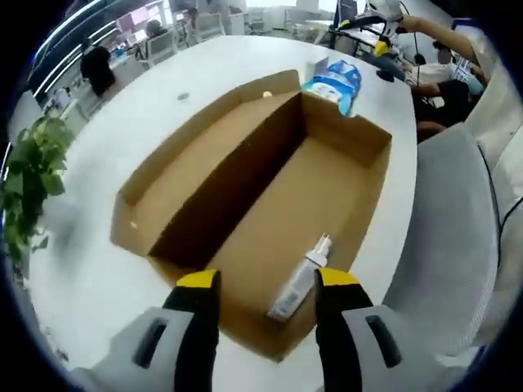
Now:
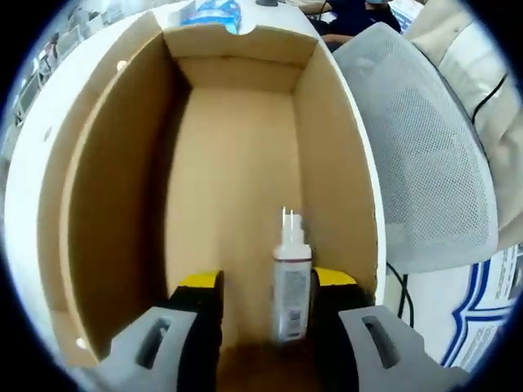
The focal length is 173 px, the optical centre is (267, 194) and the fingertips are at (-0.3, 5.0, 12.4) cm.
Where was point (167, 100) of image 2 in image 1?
[285, 141]
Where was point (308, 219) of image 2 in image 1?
[336, 244]
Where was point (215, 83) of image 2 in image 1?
[323, 139]
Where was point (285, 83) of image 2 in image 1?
[365, 159]
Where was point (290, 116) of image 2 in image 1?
[359, 183]
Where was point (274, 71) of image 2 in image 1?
[360, 148]
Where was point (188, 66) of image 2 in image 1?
[309, 121]
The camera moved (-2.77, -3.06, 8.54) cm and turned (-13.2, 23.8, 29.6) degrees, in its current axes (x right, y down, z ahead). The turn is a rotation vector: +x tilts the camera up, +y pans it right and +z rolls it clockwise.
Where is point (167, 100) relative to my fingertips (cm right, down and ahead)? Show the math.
Match in image 1: (285, 141)
Lens distortion: too large to triangulate
Estimated depth ≈ 13.9 cm
Right of the camera ≈ -10.6 cm
Down from the camera ≈ -9.9 cm
Offset = (right, down, depth) - fingertips = (-10.6, -9.9, 13.9) - (-0.3, 5.0, 12.4) = (-10.3, -14.9, 1.5) cm
Between the fingers? no
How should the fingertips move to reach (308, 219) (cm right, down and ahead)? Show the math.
Match in image 1: (336, 244)
Lens distortion: too large to triangulate
Estimated depth ≈ 14.6 cm
Right of the camera = (x - centre x) × depth / focal length = (308 - 267) × 14.6 / 173 = 3.5 cm
Down from the camera = (y - centre y) × depth / focal length = (219 - 194) × 14.6 / 173 = 2.1 cm
Offset = (right, down, depth) - fingertips = (3.5, 2.1, 14.6) - (-0.3, 5.0, 12.4) = (3.8, -2.9, 2.2) cm
Between the fingers? no
